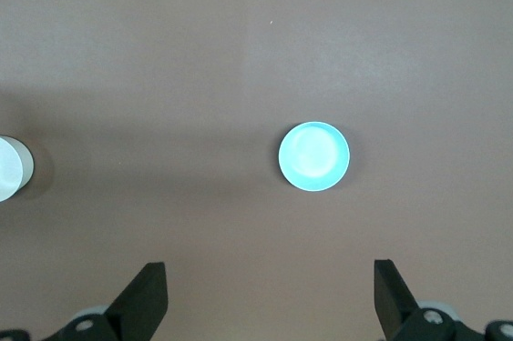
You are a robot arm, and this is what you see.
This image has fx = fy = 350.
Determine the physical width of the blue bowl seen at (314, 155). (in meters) 0.13 m.
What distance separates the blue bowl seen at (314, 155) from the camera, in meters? 0.62 m.
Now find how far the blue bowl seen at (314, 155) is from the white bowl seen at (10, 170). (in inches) 20 in.
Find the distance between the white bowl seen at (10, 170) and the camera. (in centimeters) 58 cm.
